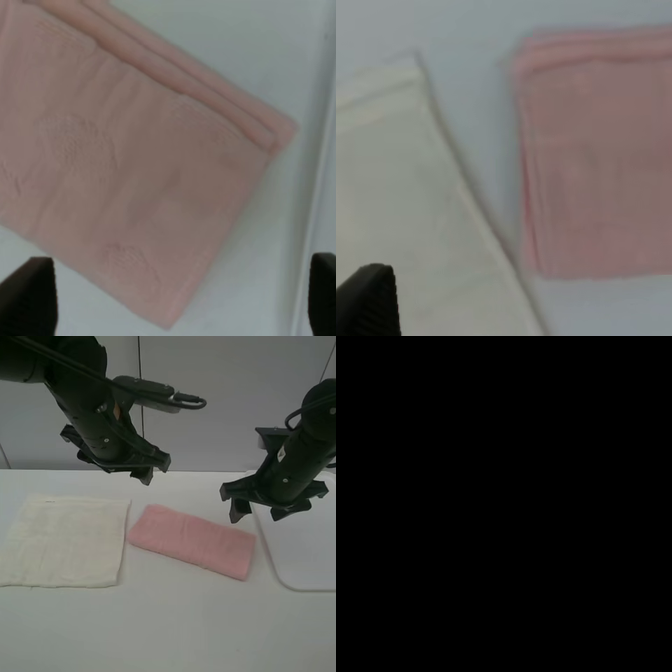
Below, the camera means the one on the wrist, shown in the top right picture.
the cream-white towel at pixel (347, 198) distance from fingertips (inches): 7.6
